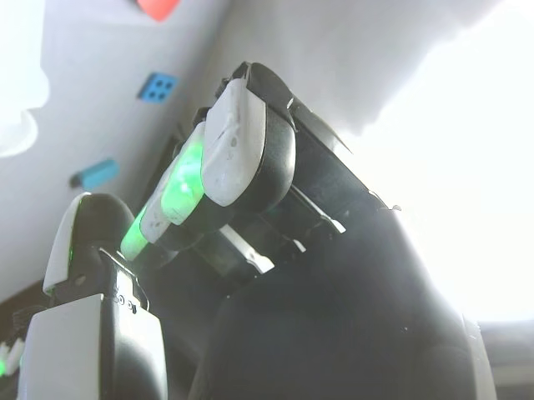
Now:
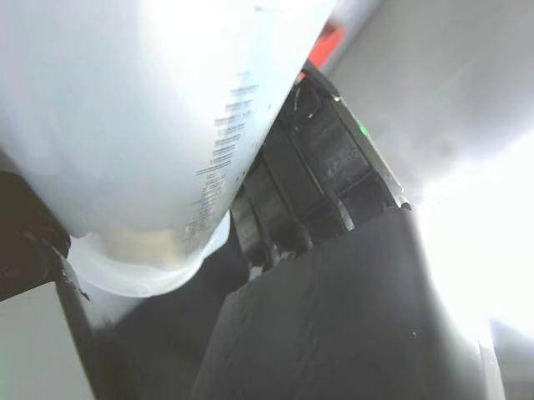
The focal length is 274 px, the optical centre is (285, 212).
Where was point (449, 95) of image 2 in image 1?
[319, 69]
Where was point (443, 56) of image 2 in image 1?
[308, 34]
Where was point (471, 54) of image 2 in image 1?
[329, 33]
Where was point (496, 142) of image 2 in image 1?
[363, 111]
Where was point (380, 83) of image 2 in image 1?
[264, 60]
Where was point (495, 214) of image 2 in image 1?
[375, 180]
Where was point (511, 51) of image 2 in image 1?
[359, 29]
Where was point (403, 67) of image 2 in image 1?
[279, 45]
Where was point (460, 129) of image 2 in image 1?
[333, 101]
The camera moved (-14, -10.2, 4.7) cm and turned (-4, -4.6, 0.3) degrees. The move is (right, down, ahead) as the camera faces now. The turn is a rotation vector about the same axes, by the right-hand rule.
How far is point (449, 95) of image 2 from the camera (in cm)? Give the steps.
Match in image 1: (319, 69)
Lens distortion: small
Corrected for the turn = (319, 69) rotated by (4, 4.6, -0.3) degrees = (343, 41)
Parallax in x = 343 - 449 = -106 px
Pixels from centre = 343 - 285 = 58 px
Depth = (focal length * move right - pixels from centre * move ahead) / parallax = (274 * (-14) - 58 * 4.7) / (-106) = (-3836 - 272.6) / (-106) = -4108.6 / (-106) = 38.8 cm
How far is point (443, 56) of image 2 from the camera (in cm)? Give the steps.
Match in image 1: (308, 34)
Lens distortion: small
Corrected for the turn = (308, 34) rotated by (4, 4.6, -0.3) degrees = (331, 3)
Parallax in x = 331 - 443 = -112 px
Pixels from centre = 331 - 285 = 46 px
Depth = (focal length * move right - pixels from centre * move ahead) / parallax = (274 * (-14) - 46 * 4.7) / (-112) = (-3836 - 216.2) / (-112) = -4052.2 / (-112) = 36.2 cm
